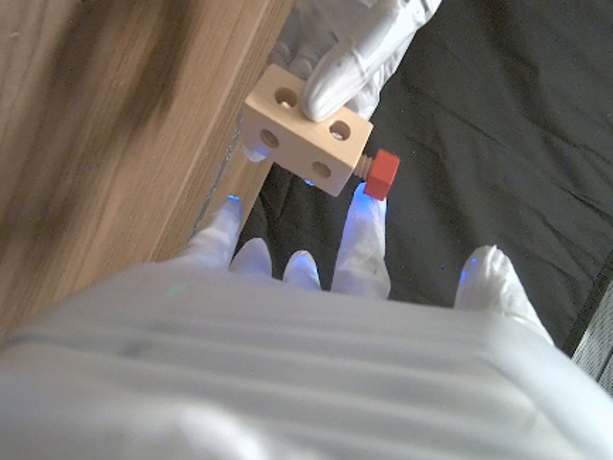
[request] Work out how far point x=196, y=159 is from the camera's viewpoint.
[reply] 384 millimeters
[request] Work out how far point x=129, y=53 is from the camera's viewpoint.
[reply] 230 millimeters
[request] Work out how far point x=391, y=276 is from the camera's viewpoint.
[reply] 717 millimeters
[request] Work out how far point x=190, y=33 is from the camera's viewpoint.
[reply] 278 millimeters
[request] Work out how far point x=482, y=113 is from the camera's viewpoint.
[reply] 696 millimeters
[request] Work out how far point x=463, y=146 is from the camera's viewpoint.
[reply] 700 millimeters
